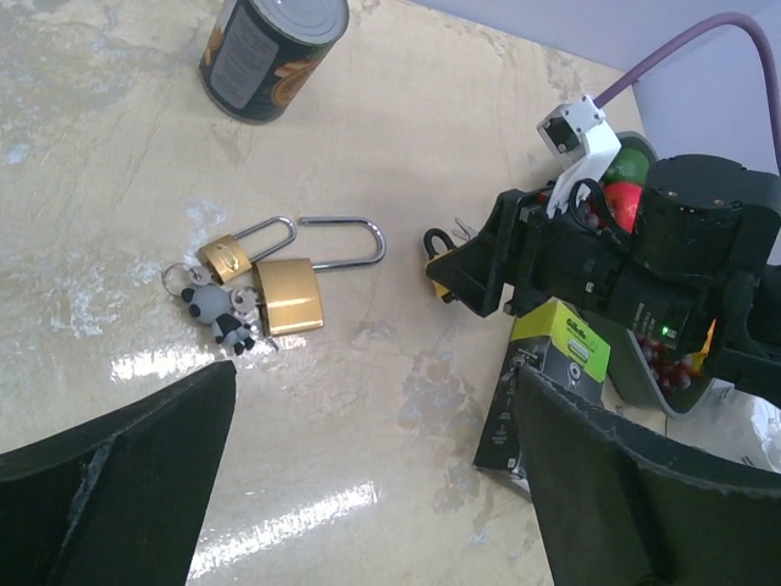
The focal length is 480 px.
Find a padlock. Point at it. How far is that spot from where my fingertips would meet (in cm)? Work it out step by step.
Where the fingertips would meet: pixel (371, 375), depth ≈ 14.8 cm
Padlock: pixel (223, 255), depth ≈ 33.9 cm
Ahead = object depth - fingertip depth = 33.9 - 14.8 = 19.1 cm
Right of the fingertips ≈ -11.6 cm
Down from the fingertips ≈ -5.4 cm
Total distance = √(ahead² + right² + down²) = √(19.1² + (-11.6)² + (-5.4)²) = 23.0 cm
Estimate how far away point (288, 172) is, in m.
0.398
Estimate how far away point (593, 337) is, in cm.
51.2
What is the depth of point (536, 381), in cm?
12.6
